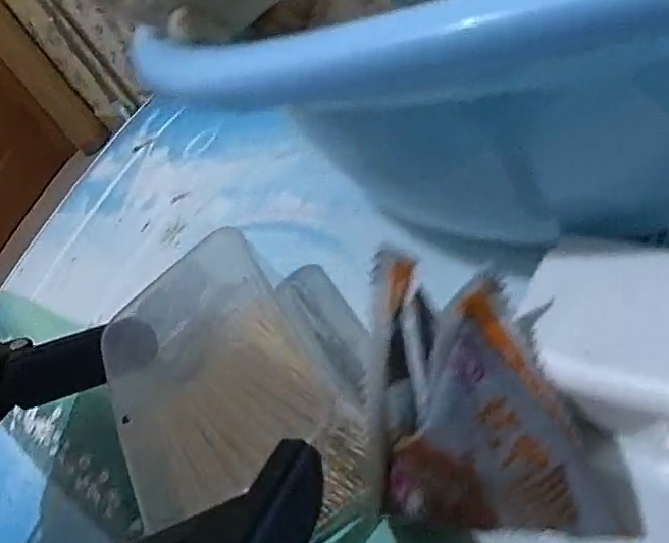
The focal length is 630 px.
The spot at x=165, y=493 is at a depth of 15.2 centimeters.
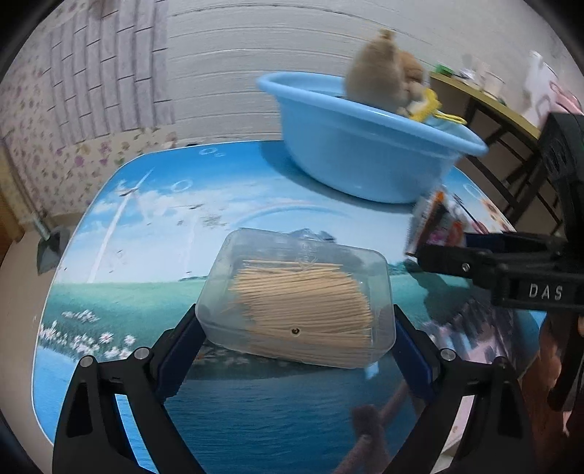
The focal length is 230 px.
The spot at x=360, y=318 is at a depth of 9.2 centimeters.
